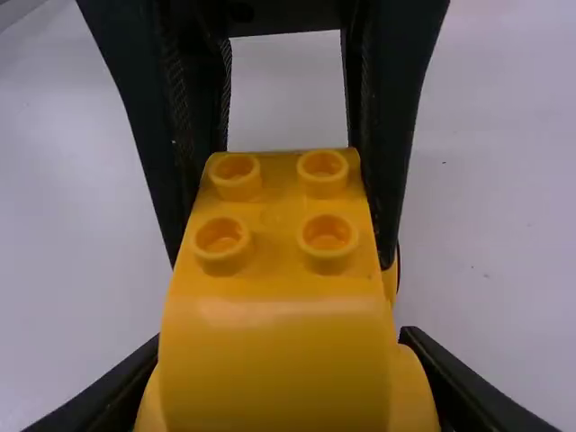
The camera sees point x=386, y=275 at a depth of 3.3 inches.
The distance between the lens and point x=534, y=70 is 8.2 inches.
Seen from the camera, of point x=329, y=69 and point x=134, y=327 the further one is point x=329, y=69.
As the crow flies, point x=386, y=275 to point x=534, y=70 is 8.0 inches.
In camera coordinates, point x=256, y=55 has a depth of 9.8 inches.
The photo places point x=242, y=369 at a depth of 2.0 inches.
